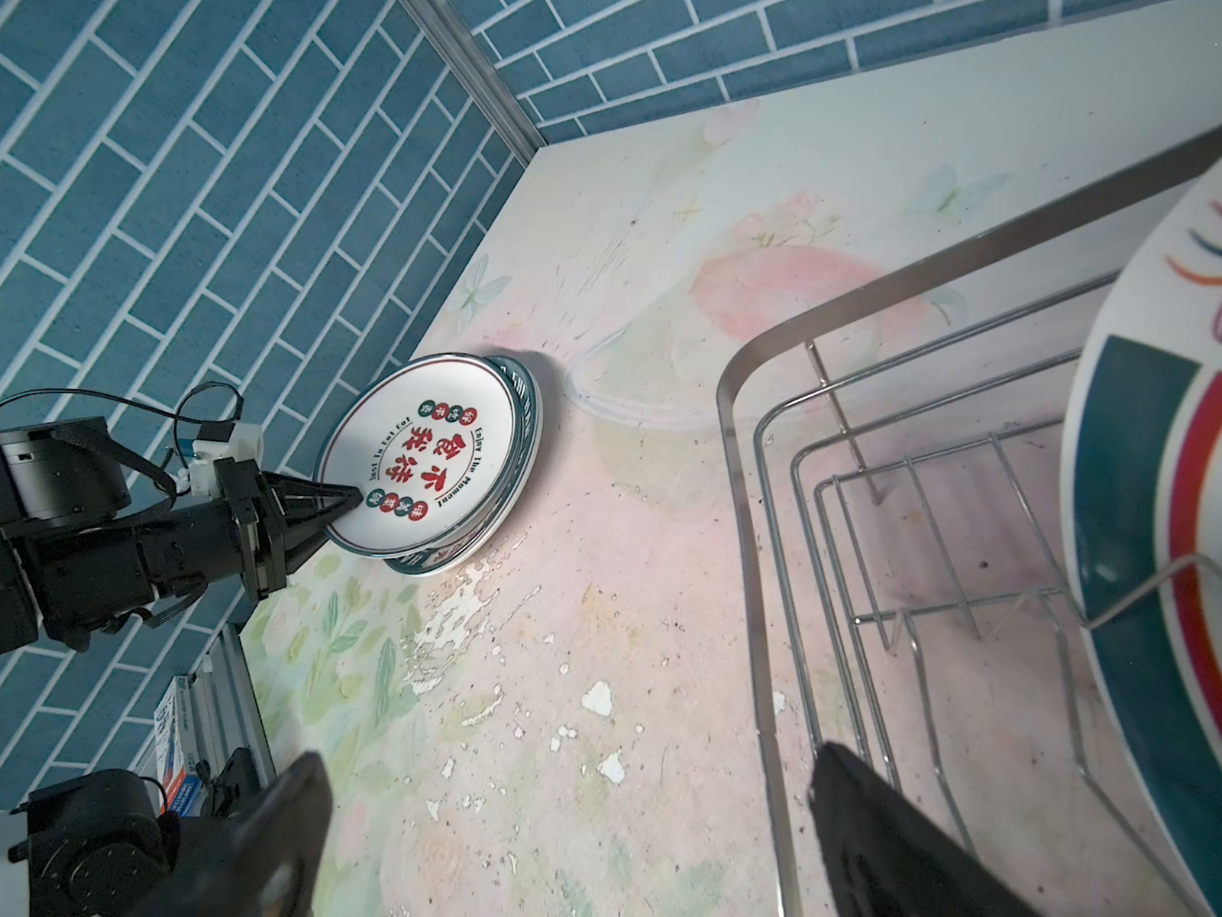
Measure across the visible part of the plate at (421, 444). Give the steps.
True span ≈ 19.1 cm
Edges: (339, 544), (495, 368)
Span in the image = √((495 − 339)² + (544 − 368)²) = 235 px
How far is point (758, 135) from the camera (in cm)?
42.3
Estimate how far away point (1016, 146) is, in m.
0.287
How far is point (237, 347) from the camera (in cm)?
59.0
